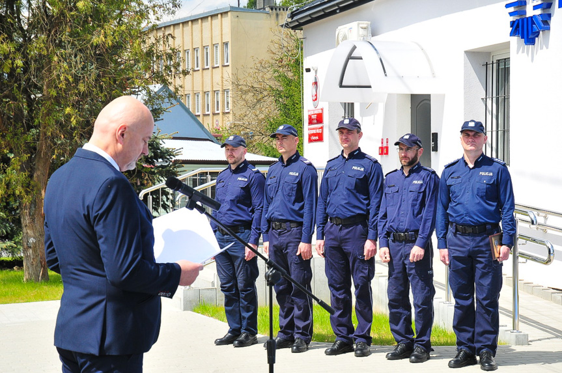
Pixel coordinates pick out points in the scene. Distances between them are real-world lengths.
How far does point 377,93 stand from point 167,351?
7.48 meters

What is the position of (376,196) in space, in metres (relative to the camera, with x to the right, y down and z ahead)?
(0.92, 0.09, 7.04)

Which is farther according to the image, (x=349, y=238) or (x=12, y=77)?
(x=12, y=77)

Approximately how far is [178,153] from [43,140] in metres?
3.48

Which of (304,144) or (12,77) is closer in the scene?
(12,77)

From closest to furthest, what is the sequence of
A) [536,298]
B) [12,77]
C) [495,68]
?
[536,298], [495,68], [12,77]

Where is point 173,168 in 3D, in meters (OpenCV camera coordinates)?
(-2.28, -0.37, 15.44)

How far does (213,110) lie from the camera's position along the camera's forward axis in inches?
2352

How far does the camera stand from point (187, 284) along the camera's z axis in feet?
10.2

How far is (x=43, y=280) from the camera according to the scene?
1369 cm

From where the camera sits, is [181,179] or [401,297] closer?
[401,297]

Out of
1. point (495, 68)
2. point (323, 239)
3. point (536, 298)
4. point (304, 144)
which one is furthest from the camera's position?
point (304, 144)

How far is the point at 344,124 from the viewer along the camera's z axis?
716 centimetres

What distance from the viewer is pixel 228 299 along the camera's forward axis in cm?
777

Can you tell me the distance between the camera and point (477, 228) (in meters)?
6.37

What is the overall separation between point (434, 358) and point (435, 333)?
4.19 feet

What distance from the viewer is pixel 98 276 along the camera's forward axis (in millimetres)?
2902

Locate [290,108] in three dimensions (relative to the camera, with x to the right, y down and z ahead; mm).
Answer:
(472, -3777, 35156)

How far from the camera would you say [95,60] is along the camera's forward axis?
12.9 m

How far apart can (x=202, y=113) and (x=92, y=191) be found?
58.7m

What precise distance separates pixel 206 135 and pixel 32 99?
45.4 feet

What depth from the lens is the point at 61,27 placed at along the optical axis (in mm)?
12734

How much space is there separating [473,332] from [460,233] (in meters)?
0.91
